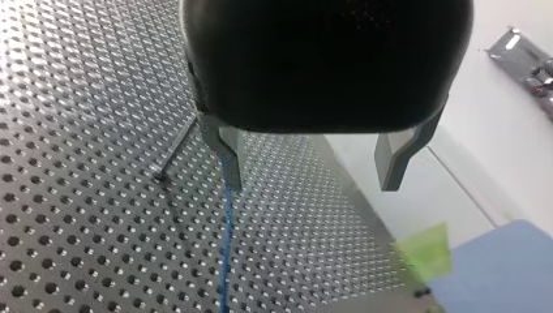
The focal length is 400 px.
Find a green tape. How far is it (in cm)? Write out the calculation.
Location: (423, 249)
Endpoints: (419, 232), (437, 277)
Apparent size = sqrt((437 - 419)**2 + (277 - 232)**2) = 48 px
True size ~ 7.5 cm
Distance = focal length * true size / apparent size = 400 * 7.5 / 48 = 62.5 cm
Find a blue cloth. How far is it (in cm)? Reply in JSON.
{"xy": [498, 282], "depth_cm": 80.9}
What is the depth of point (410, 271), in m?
0.627
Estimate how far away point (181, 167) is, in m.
0.467
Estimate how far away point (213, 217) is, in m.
0.441
